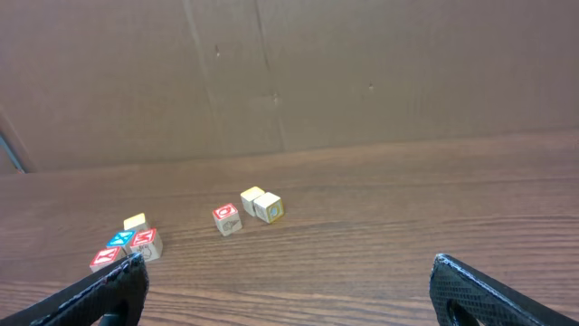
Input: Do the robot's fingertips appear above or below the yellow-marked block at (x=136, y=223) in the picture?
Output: below
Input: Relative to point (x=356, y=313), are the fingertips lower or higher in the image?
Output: higher
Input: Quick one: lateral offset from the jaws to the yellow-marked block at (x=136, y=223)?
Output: left: 228 millimeters
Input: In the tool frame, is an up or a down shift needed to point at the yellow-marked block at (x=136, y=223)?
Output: down
